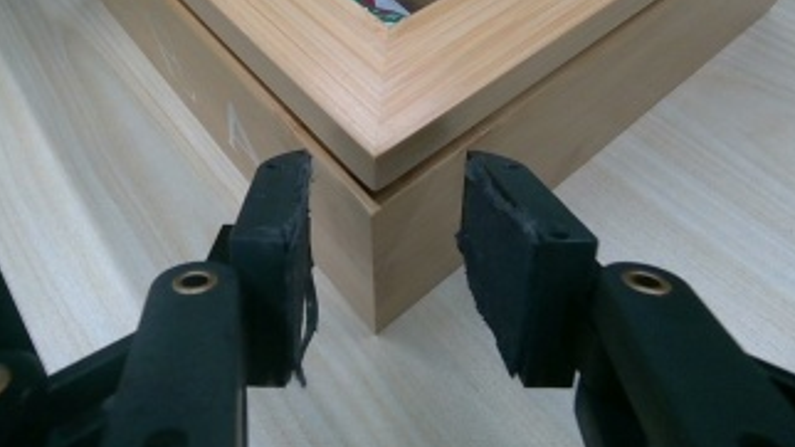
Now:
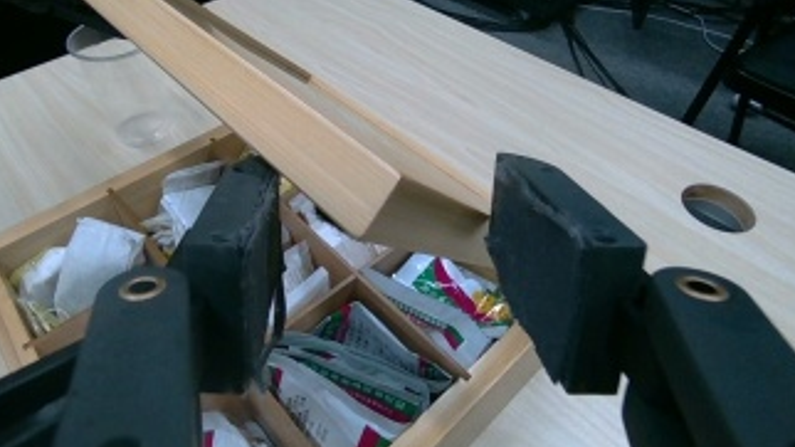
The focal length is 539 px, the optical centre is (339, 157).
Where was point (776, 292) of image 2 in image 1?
out of view
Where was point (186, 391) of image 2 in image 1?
on the gripper
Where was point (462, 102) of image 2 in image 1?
out of view
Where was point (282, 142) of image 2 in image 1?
moved
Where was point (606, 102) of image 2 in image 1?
out of view
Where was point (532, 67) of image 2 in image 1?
out of view
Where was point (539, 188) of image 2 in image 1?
on the gripper
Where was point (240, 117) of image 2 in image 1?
moved
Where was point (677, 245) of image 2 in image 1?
out of view
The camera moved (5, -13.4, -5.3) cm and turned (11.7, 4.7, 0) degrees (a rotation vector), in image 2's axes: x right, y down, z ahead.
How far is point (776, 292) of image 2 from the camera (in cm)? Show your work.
Same point in image 1: out of view, so can't triangulate
Estimated depth ≈ 34.9 cm
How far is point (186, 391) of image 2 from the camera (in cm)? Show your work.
Same point in image 1: it moves with the camera, so can't triangulate
Estimated depth ≈ 4.8 cm
